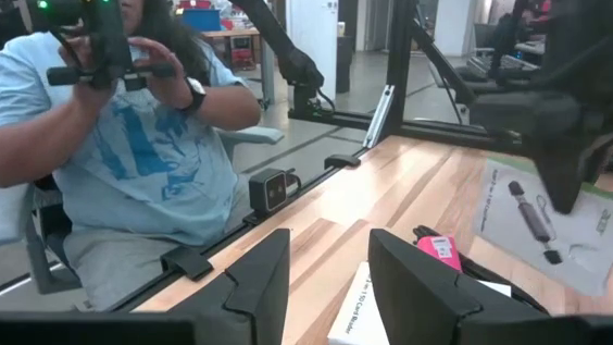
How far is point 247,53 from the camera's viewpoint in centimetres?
462.4

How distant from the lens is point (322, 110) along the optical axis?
3.015ft

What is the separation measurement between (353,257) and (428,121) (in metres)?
0.531

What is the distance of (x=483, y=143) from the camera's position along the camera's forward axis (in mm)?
709

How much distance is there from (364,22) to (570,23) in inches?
188.68

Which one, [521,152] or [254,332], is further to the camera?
[521,152]

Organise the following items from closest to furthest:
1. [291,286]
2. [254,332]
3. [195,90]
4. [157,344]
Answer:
[157,344] → [254,332] → [291,286] → [195,90]

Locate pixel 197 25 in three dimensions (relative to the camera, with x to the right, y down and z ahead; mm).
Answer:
(-1006, -1347, 3241)

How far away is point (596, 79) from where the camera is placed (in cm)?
24.1

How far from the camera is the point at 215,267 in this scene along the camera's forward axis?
1.210 ft

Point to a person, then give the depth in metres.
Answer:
(133, 124), 0.563 metres

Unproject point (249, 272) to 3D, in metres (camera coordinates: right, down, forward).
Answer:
(-0.012, 0.021, 0.074)

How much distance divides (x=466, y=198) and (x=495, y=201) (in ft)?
0.663

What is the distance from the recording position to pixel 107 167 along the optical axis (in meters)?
0.562

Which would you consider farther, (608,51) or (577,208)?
(577,208)

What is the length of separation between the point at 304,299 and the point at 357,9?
4799 mm

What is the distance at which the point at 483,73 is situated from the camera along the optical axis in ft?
3.569

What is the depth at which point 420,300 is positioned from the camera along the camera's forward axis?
0.236 ft
